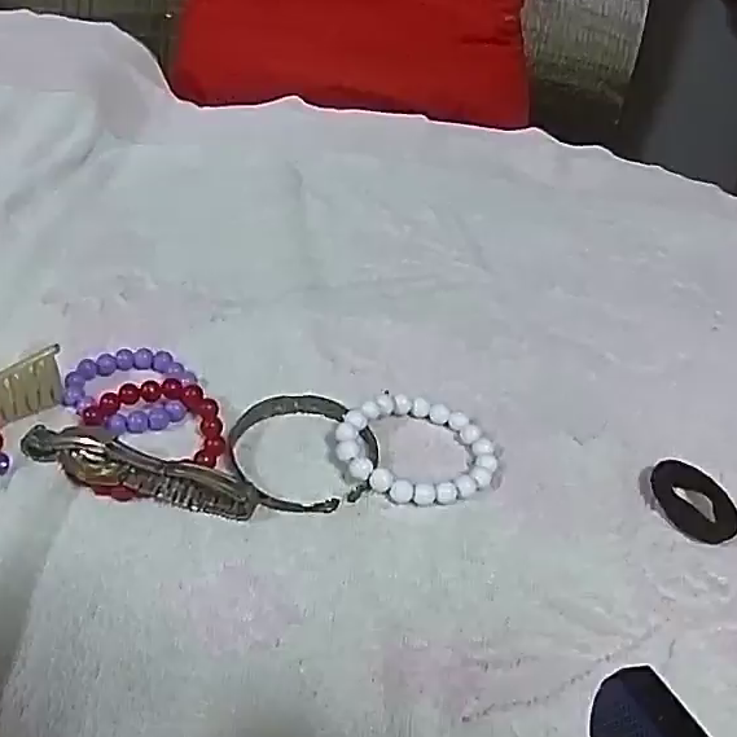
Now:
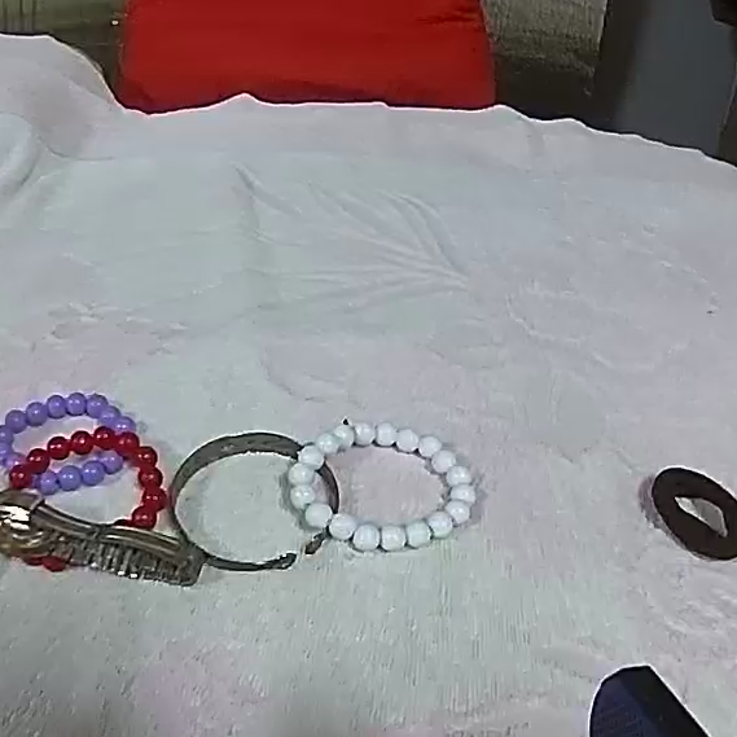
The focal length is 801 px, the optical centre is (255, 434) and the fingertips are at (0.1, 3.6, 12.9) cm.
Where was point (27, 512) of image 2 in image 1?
[102, 445]
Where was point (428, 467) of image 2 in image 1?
[455, 437]
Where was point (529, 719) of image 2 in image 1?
[536, 653]
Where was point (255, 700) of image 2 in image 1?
[299, 618]
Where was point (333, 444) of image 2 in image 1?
[375, 411]
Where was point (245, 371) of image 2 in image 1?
[294, 341]
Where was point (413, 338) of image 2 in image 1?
[444, 326]
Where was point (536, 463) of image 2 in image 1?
[549, 442]
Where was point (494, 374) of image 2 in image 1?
[514, 364]
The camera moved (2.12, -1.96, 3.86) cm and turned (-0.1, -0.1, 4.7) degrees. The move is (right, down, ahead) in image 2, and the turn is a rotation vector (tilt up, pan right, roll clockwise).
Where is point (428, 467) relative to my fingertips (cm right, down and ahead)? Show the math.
Match in image 1: (455, 437)
Lens distortion: small
Without the rotation = (455, 437) rotated by (0.1, 0.1, -4.7) degrees = (456, 419)
Disparity in y = 419 - 467 = -48 px
Pixels from centre = 419 - 434 = -15 px
Depth = (focal length * move down - pixels from centre * move ahead) / disparity = (801 * (-1.96) - (-15) * 3.86) / (-48) = (-1569.96 - (-57.9)) / (-48) = -1512.06 / (-48) = 31.5 cm
Right of the camera = (x - centre x) * depth / focal length = (428 - 255) * 31.5 / 801 = 6.8 cm
Down from the camera = (y - centre y) * depth / focal length = (467 - 434) * 31.5 / 801 = 1.3 cm
From the fingertips = (right, down, depth) - fingertips = (6.8, 1.3, 31.5) - (0.1, 3.6, 12.9) = (6.7, -2.3, 18.6) cm
Would the fingertips close on that exact spot? no
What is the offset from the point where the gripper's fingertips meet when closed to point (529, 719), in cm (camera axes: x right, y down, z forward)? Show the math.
Match in image 1: (536, 653)
Lens distortion: too large to triangulate
Depth ≈ 23.1 cm
Right of the camera ≈ 8.6 cm
Down from the camera ≈ 9.0 cm
From the fingertips = (right, down, depth) - fingertips = (8.6, 9.0, 23.1) - (0.1, 3.6, 12.9) = (8.5, 5.4, 10.2) cm
Would the fingertips close on that exact spot? no
